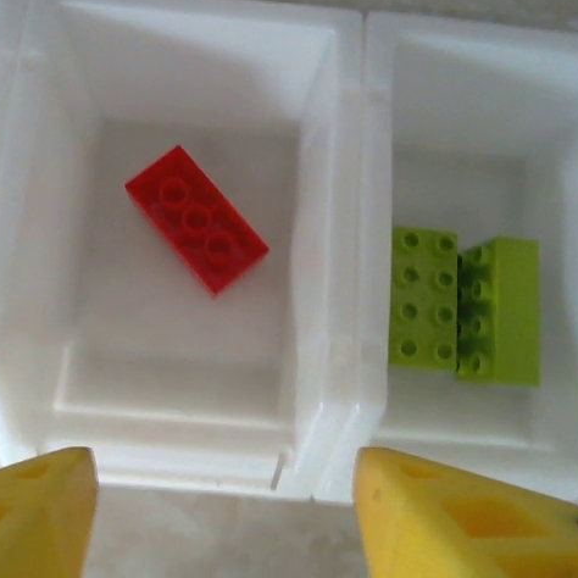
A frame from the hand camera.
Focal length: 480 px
After rotating the picture a whole turn, is the red lego @ (200, 223) on the right or left of the lime green brick @ (422, 322)?
1. left 2. right
=> 1
If motion from the red lego @ (200, 223)'s position to the lime green brick @ (422, 322)'s position continued one more equal step, would it end up to the right or left of the lime green brick @ (422, 322)?
1. left 2. right
=> 2
